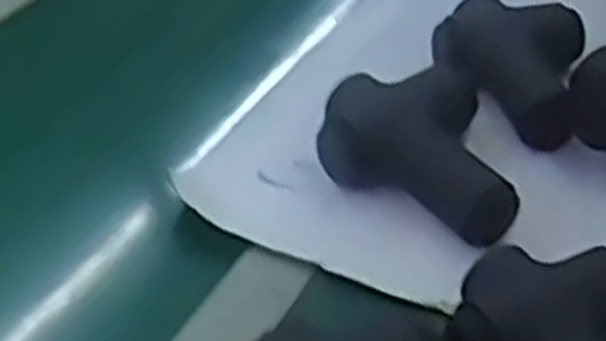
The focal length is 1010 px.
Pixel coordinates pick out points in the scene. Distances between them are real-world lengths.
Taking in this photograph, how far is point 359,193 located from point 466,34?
162 millimetres

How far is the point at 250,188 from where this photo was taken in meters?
0.644

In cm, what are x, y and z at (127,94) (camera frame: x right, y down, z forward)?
(-15.7, -6.9, 93.1)

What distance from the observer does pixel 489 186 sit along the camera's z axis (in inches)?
23.28

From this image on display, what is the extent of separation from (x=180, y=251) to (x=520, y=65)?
0.859 feet

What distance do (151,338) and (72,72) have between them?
0.415 metres

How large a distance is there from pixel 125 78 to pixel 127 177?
0.110 metres

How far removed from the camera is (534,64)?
2.209 feet

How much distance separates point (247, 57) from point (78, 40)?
0.155m

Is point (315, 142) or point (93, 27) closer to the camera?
point (315, 142)

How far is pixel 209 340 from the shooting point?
1.782ft

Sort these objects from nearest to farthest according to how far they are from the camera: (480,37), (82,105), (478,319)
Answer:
(478,319)
(480,37)
(82,105)

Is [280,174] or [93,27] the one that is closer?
[280,174]

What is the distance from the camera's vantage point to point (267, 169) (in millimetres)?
653

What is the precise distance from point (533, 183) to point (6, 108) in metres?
0.481

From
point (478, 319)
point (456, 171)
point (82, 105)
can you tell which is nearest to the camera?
point (478, 319)

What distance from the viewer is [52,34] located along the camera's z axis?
0.927 meters

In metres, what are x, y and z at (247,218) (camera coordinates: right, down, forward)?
(-0.033, 0.029, 0.629)

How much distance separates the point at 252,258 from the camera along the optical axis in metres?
0.593

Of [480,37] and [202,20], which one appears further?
[202,20]

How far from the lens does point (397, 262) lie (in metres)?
0.583

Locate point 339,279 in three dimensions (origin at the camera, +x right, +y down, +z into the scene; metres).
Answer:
(0.021, 0.061, 0.571)

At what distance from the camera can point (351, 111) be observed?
629 millimetres
